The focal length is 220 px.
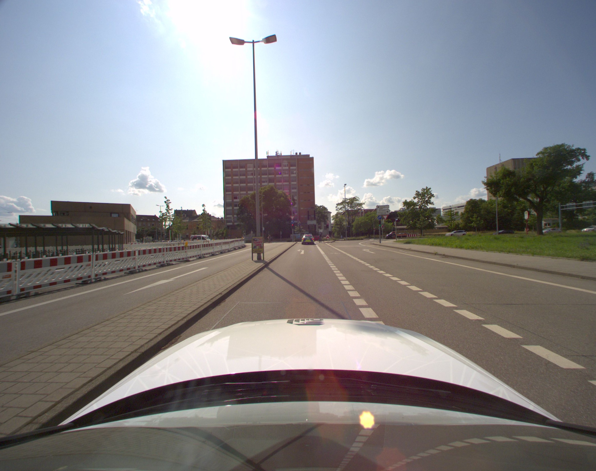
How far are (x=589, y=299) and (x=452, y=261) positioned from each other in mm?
6836

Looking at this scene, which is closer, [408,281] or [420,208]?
[408,281]

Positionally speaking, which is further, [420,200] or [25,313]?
[420,200]

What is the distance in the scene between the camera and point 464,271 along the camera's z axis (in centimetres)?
899

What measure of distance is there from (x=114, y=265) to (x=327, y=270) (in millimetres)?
12726

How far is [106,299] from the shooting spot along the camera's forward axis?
563 centimetres

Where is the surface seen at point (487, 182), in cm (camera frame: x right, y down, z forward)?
(2571, -702, 3095)

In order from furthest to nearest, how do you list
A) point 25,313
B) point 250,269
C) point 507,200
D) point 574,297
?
point 507,200 → point 250,269 → point 574,297 → point 25,313

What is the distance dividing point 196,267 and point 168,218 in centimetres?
1543

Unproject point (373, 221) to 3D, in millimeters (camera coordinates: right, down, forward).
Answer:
(21033, -3672, 65754)

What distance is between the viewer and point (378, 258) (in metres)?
13.6

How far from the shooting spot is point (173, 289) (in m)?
6.33

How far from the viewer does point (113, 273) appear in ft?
30.9

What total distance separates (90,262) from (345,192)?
46802 millimetres

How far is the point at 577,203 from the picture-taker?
2152 inches

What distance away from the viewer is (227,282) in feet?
21.7

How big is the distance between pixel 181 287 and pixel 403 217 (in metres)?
76.5

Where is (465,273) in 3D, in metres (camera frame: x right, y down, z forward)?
(6.29, 1.48, 8.57)

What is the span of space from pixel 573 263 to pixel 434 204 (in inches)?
2595

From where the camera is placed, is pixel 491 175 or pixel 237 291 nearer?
pixel 237 291

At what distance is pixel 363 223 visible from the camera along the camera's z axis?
220 ft

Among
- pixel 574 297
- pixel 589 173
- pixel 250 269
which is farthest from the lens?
pixel 589 173

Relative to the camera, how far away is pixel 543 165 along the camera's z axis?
26366 mm
